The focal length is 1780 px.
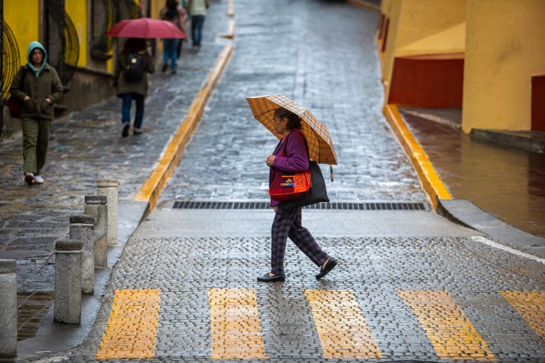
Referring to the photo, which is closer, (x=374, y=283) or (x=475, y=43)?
(x=374, y=283)

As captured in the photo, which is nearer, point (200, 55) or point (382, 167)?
point (382, 167)

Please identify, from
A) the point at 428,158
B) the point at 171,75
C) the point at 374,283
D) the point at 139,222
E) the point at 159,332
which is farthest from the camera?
the point at 171,75

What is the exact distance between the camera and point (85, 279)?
47.2 ft

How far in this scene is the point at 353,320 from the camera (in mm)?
13524

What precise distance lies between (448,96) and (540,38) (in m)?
6.63

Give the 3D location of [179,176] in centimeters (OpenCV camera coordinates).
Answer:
(-140, -8, 2694)

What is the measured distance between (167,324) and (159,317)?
322mm

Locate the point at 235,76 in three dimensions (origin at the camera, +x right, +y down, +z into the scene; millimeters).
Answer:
(-920, -2640, 44817)

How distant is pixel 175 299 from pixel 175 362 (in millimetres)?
2803

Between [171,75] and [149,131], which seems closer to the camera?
[149,131]

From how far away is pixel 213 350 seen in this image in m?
12.2

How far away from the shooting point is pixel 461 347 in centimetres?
1232

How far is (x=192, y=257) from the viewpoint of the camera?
1730 cm

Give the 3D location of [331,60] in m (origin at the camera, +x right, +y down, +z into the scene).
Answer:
(1.60, -3.31, 48.70)

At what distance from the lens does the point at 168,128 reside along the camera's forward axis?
32.7 meters

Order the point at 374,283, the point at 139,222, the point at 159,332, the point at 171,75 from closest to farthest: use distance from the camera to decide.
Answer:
the point at 159,332, the point at 374,283, the point at 139,222, the point at 171,75

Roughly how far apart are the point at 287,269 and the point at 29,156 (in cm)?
746

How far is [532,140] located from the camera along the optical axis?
97.1 feet

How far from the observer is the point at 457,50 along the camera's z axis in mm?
39056

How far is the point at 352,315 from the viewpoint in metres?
13.8

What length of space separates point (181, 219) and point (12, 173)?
13.9 ft

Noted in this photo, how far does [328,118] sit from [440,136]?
3890 millimetres
